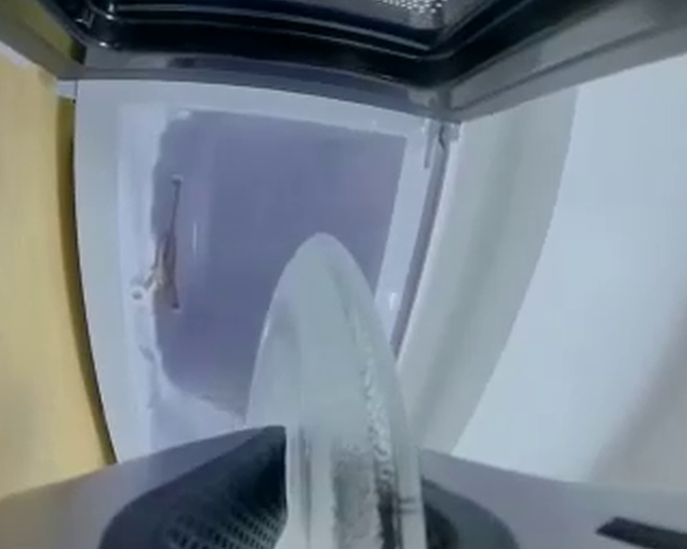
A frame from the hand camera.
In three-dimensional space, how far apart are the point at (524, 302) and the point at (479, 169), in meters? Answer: 0.325
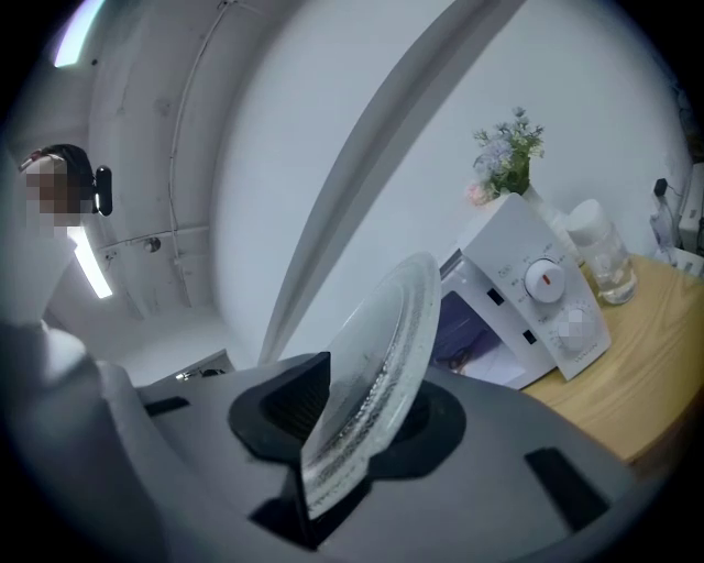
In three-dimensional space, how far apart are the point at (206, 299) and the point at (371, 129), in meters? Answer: 3.461
